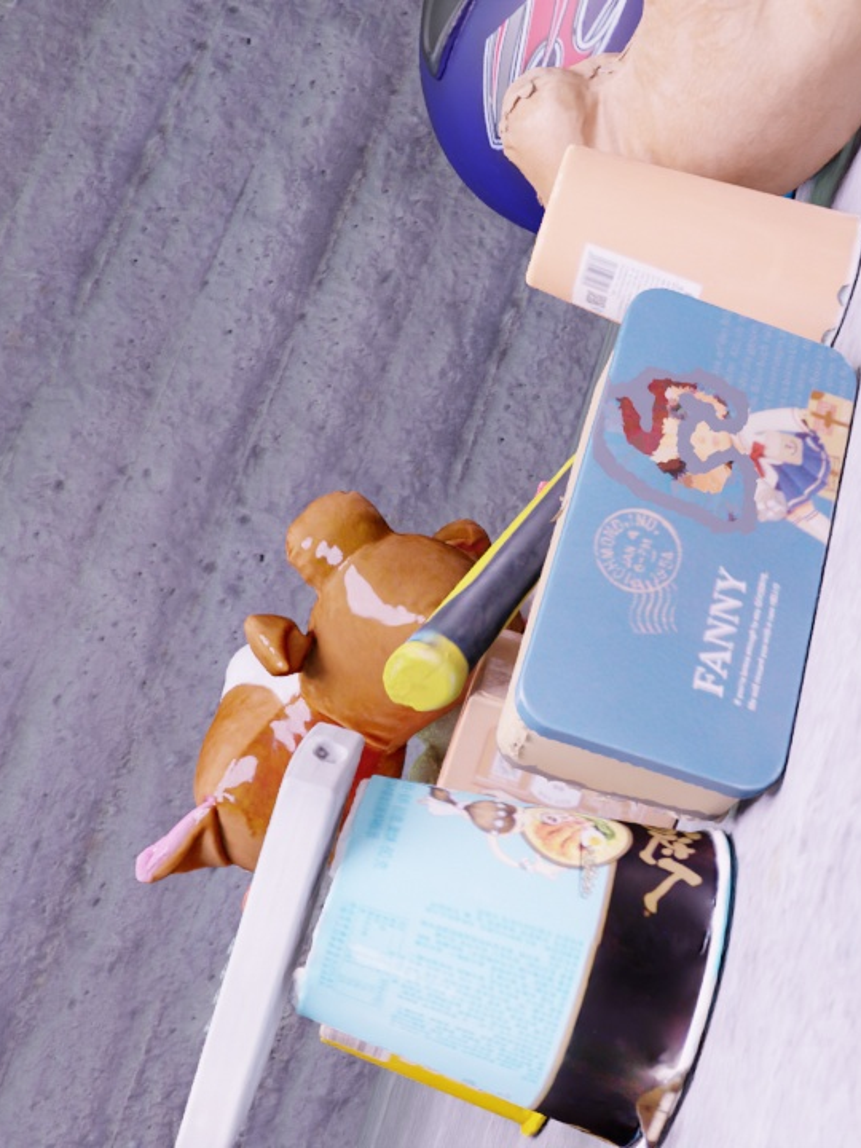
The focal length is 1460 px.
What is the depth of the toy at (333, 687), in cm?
68.0
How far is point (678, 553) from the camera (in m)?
0.453
